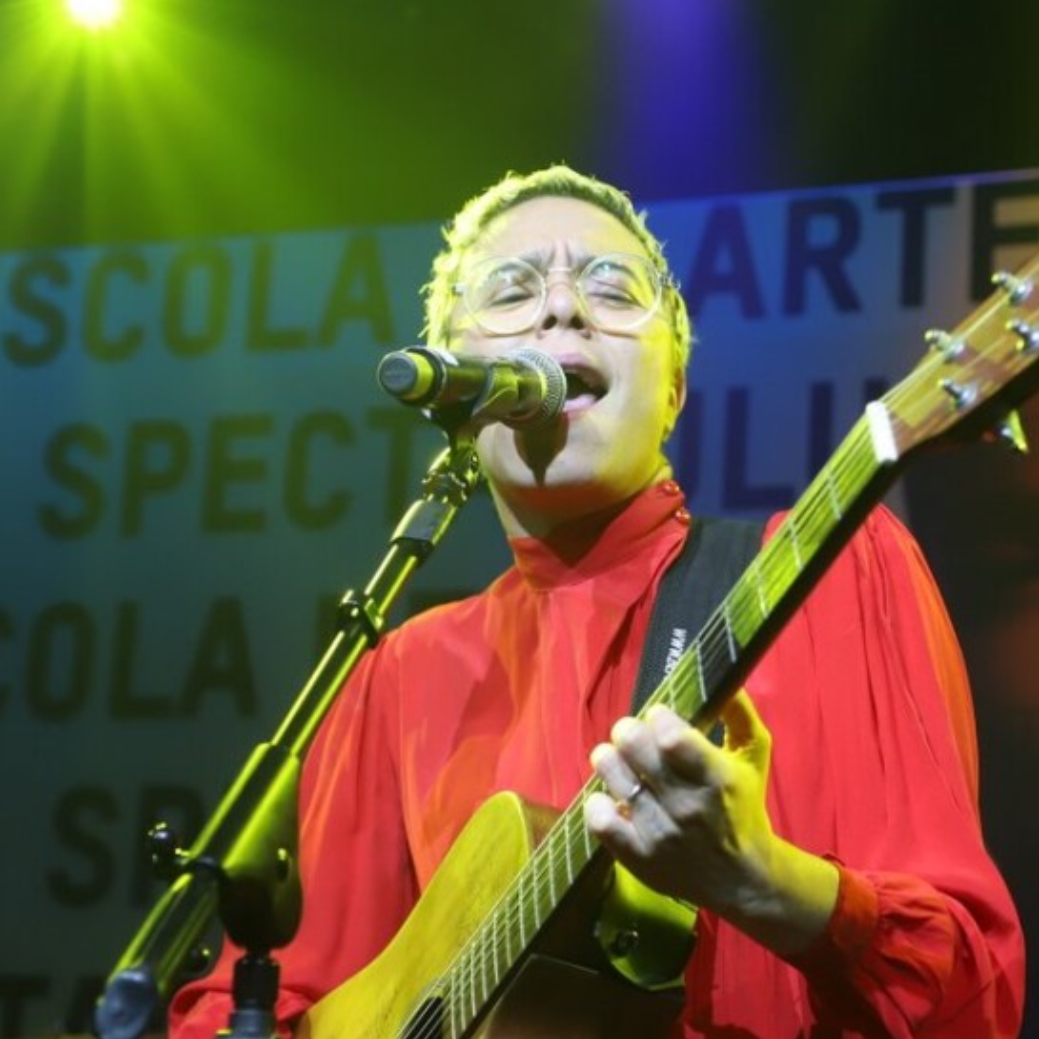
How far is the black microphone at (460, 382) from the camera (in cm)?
212.1
